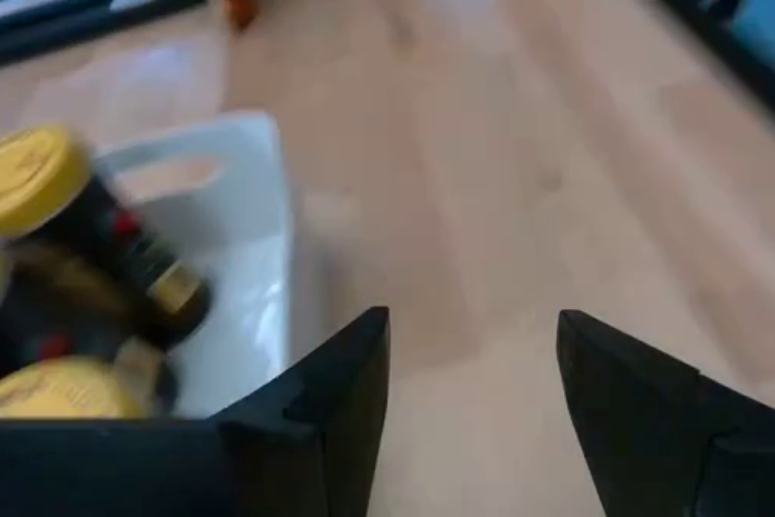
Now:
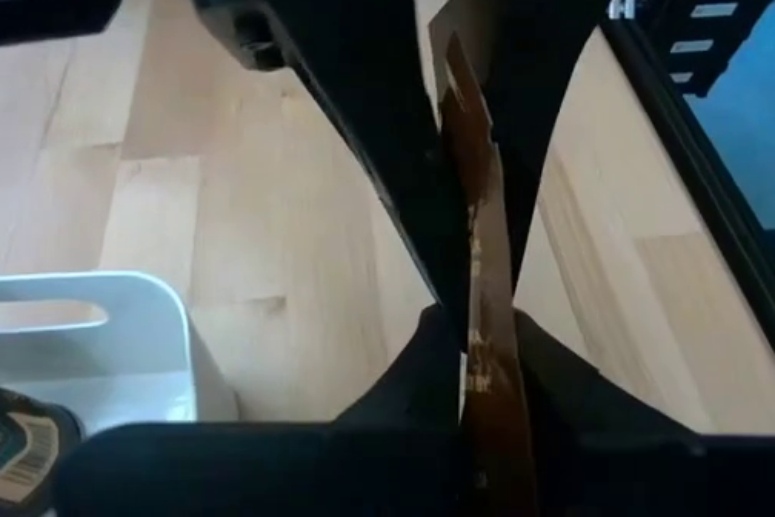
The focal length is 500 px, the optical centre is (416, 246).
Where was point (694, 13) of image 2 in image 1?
out of view
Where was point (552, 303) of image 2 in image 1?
[578, 148]
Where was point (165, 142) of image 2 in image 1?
[252, 104]
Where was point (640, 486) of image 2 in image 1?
on the gripper
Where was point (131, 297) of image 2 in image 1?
[236, 143]
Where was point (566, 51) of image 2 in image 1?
moved
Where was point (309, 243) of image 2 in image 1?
[369, 145]
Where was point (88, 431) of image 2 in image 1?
[218, 284]
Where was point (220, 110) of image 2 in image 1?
[290, 75]
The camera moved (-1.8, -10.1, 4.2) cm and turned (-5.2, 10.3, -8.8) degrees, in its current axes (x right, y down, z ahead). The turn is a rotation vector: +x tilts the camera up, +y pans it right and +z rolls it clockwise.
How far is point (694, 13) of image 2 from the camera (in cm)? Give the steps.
Same point in image 1: out of view, so can't triangulate
Depth ≈ 49.3 cm
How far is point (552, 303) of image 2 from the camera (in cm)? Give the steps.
Same point in image 1: (578, 148)
Lens distortion: small
With the camera's turn undone = (578, 148) rotated by (5.2, -10.3, 8.8) degrees = (502, 124)
Parallax in y = 124 - 303 = -179 px
Pixels from centre = 124 - 246 = -122 px
Depth = (focal length × move down - pixels from centre × move ahead) / parallax = (500 × (-10.1) - (-122) × 4.2) / (-179) = (-5050 - (-512.4)) / (-179) = -4537.6 / (-179) = 25.3 cm
